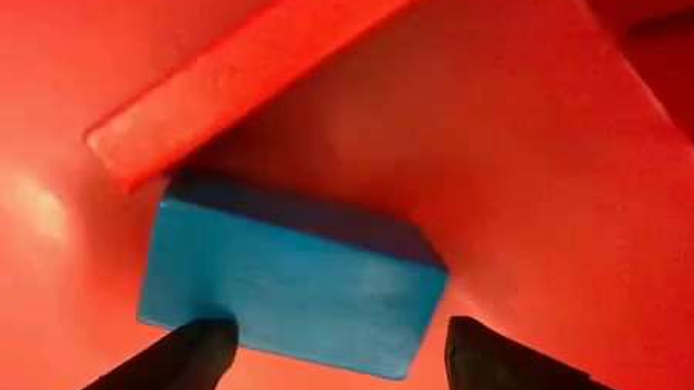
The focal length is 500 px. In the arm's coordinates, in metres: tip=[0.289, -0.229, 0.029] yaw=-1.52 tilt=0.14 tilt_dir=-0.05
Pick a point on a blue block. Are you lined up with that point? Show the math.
Blue block: pixel (324, 273)
Where the gripper would land: (339, 336)
Gap right in the image ≈ -0.004 m
Gap up in the image ≈ 0.015 m
Image right, in the arm's axes = (cos(yaw), sin(yaw)) = (cos(-1.52), sin(-1.52)) = (0.051, -0.999)
Image up, in the arm's axes = (-sin(yaw), cos(yaw)) = (0.999, 0.051)
Move = gap right · image right + gap up · image up = -0.004 · (0.051, -0.999) + 0.015 · (0.999, 0.051) = (0.015, 0.005) m
New position = tip + move = (0.289, -0.229) + (0.015, 0.005) = (0.304, -0.224) m
Distance to move = √(0.015² + 0.005²) = 0.016 m
Lined up (within 0.02 m)? 0.016 < 0.02, so yes
